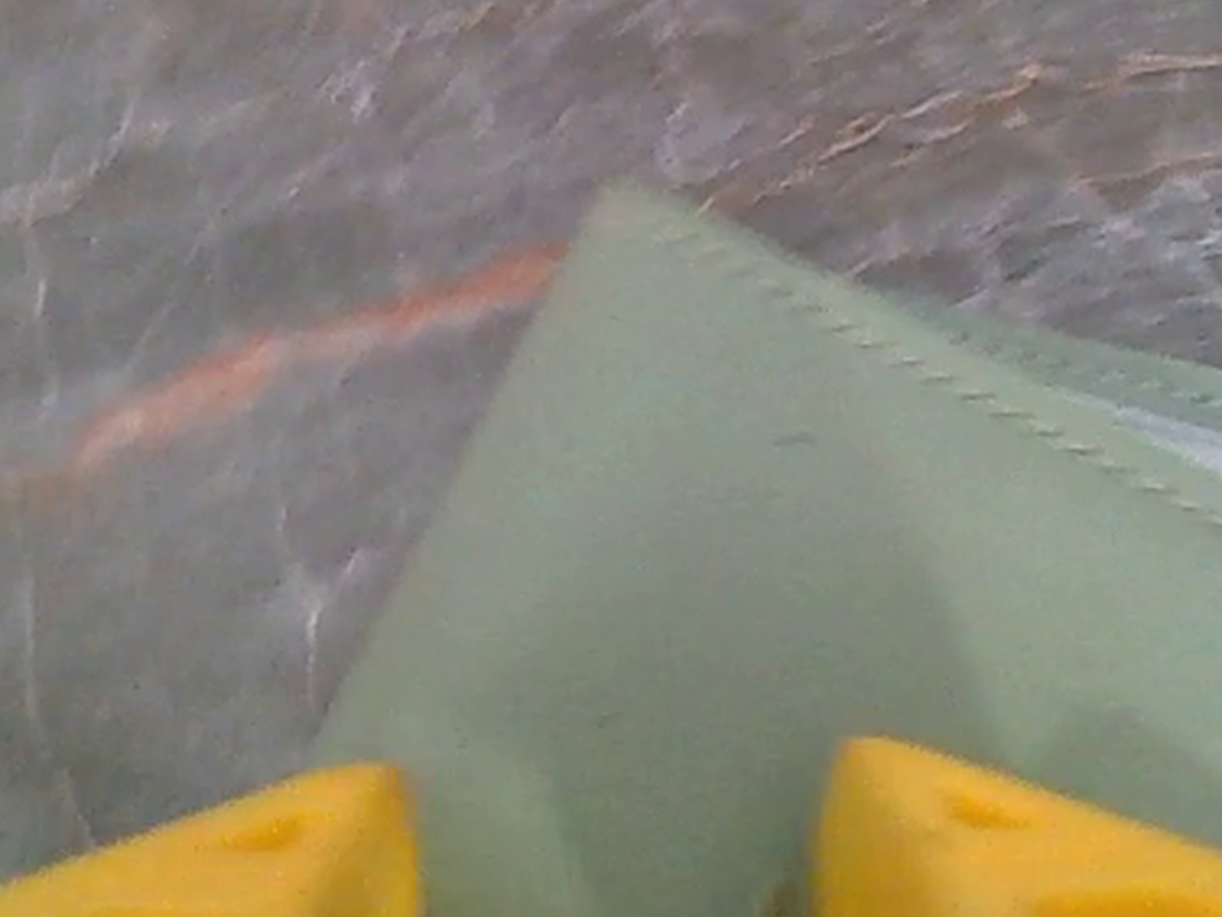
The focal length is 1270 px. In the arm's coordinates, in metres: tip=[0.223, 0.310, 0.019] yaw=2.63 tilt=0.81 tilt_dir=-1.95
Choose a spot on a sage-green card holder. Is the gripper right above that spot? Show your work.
Sage-green card holder: at (768, 512)
Where the gripper would land: (623, 818)
Gap right in the picture ≈ 0.012 m
Gap up in the picture ≈ 0.023 m
Picture right, in the arm's axes = (cos(yaw), sin(yaw)) = (cos(2.63), sin(2.63)) = (-0.872, 0.490)
Picture up, in the arm's axes = (-sin(yaw), cos(yaw)) = (-0.490, -0.872)
Move = gap right · picture right + gap up · picture up = 0.012 · (-0.872, 0.490) + 0.023 · (-0.490, -0.872) = (-0.022, -0.014) m
Goal = tip + move = (0.223, 0.310) + (-0.022, -0.014) = (0.201, 0.296) m
Length of the move = √((-0.022)² + (-0.014)²) = 0.026 m
Lined up (within 0.02 m)? 0.026 ≥ 0.02, so no
